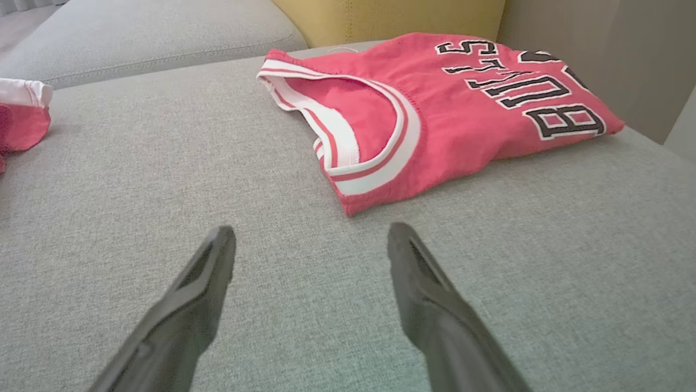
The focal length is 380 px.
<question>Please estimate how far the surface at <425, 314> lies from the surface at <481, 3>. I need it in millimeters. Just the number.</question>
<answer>697</answer>
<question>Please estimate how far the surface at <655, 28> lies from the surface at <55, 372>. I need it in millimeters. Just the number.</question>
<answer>754</answer>
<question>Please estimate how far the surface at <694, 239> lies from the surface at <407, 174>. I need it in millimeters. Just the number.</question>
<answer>160</answer>
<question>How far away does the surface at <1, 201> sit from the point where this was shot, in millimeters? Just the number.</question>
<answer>212</answer>
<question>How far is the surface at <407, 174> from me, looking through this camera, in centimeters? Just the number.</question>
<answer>22.9</answer>
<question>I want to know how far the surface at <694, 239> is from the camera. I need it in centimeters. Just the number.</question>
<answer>22.2</answer>
